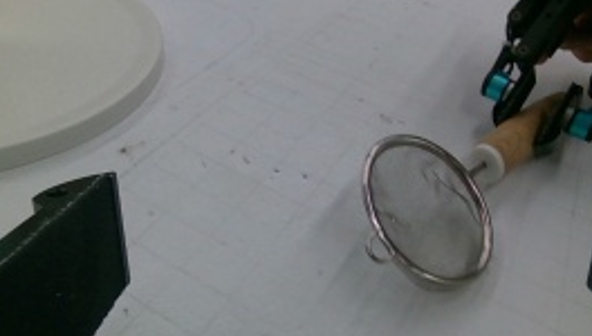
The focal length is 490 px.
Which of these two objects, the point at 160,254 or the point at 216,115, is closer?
the point at 160,254

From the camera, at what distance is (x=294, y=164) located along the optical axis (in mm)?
247

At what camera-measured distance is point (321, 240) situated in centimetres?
21.1

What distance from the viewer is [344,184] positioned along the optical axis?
24.1 cm

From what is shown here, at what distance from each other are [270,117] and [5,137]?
129 millimetres

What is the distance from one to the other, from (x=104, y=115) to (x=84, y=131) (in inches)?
0.52

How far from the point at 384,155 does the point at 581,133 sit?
0.383ft

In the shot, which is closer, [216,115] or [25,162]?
[25,162]

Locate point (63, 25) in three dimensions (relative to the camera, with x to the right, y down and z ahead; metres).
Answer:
(-0.140, -0.086, 0.295)

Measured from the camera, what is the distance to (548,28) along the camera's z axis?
0.904ft

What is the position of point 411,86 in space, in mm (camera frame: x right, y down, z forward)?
(78, -55, 325)

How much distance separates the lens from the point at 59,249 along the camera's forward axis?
0.238 ft

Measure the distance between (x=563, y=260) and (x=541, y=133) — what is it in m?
0.078

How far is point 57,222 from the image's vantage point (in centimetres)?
7.2

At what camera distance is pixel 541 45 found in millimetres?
277

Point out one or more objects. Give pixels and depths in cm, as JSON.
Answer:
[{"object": "mat", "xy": [283, 34], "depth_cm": 35.5}, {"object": "strainer", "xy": [424, 209], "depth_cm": 22.7}]

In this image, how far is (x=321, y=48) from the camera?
348 mm

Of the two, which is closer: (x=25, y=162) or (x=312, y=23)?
(x=25, y=162)
